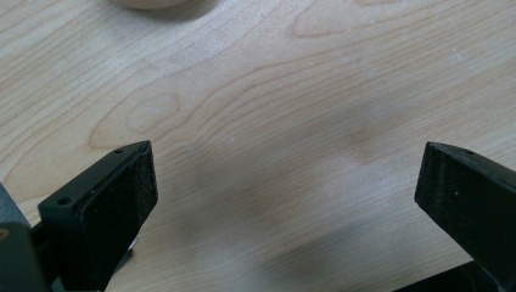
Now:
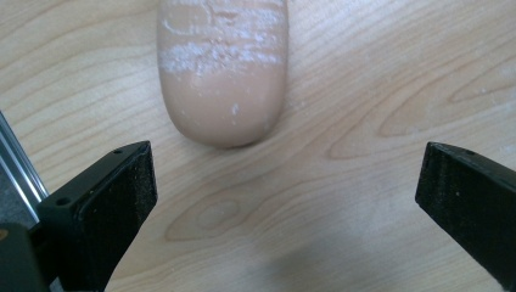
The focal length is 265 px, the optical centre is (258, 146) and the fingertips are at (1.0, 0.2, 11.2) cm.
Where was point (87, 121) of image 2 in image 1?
out of view
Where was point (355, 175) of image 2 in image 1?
[327, 59]
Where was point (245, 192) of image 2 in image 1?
[186, 83]
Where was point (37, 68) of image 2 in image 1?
out of view
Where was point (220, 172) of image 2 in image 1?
[157, 54]
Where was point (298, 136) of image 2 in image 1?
[252, 5]
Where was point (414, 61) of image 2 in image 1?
out of view
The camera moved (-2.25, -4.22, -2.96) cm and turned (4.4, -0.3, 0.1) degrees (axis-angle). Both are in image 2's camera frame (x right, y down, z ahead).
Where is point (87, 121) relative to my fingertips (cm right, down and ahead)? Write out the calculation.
Match in image 1: out of view, so can't triangulate
Depth by eye ≈ 13.9 cm
Right of the camera = (x - centre x) * depth / focal length = (87 - 258) * 13.9 / 265 = -9.0 cm
Down from the camera = (y - centre y) * depth / focal length = (121 - 146) * 13.9 / 265 = -1.3 cm
From the fingertips = (right, down, depth) - fingertips = (-9.0, -1.3, 13.9) - (1.0, 0.2, 11.2) = (-10.0, -1.5, 2.7) cm
Would closing now pinch that exact spot? no
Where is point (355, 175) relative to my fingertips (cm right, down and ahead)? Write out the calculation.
Match in image 1: (327, 59)
Lens distortion: small
Without the rotation = (327, 59) rotated by (-4.4, 0.3, -0.1) degrees = (327, 81)
Parallax in y = 81 - 175 = -94 px
Pixels from centre = 81 - 146 = -65 px
Depth = (focal length * move down - pixels from centre * move ahead) / parallax = (265 * (-4.22) - (-65) * (-2.96)) / (-94) = (-1118.3 - 192.4) / (-94) = -1310.7 / (-94) = 13.9 cm
Right of the camera = (x - centre x) * depth / focal length = (355 - 258) * 13.9 / 265 = 5.1 cm
Down from the camera = (y - centre y) * depth / focal length = (175 - 146) * 13.9 / 265 = 1.5 cm
From the fingertips = (right, down, depth) - fingertips = (5.1, 1.5, 13.9) - (1.0, 0.2, 11.2) = (4.1, 1.3, 2.7) cm
Would closing now pinch that exact spot? no
